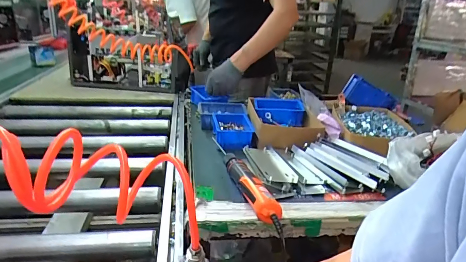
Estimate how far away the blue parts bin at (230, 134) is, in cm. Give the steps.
Edge pixels: (212, 131), (254, 131)
Actual size across the view ≈ 12.0 cm
Size in the image = 254 - 212 = 42 px
Focal length ≈ 340 px
Depth = focal length * actual size / size in the image = 340 * 12.0 / 42 = 97.1 cm
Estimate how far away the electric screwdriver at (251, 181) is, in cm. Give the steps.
Edge pixels: (213, 139), (281, 225)
Actual size across the view ≈ 22.3 cm
Size in the image = sqrt((281 - 213)^2 + (225 - 139)^2) = 110 px
Depth = focal length * actual size / size in the image = 340 * 22.3 / 110 = 68.9 cm
